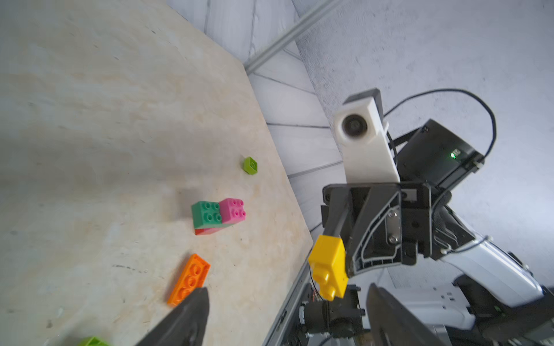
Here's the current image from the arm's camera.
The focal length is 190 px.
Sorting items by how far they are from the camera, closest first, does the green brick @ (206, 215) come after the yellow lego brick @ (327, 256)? yes
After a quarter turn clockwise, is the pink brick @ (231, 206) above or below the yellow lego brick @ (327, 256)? above
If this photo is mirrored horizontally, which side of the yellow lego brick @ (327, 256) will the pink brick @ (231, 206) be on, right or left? right
